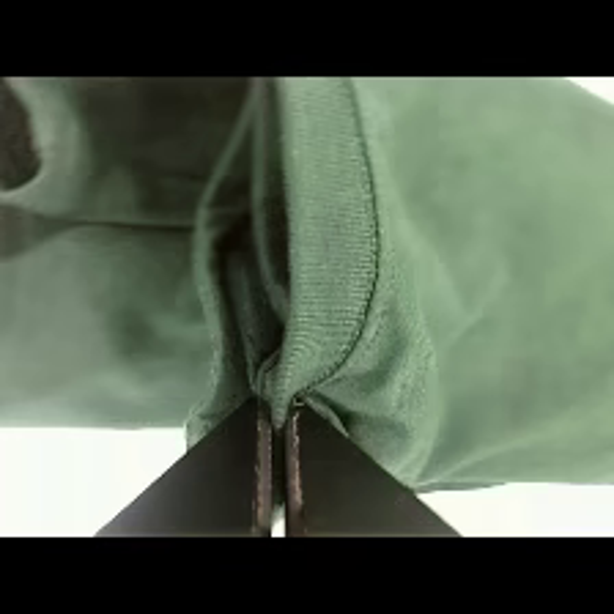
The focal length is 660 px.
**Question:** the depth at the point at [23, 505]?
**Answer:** 8.6 inches.

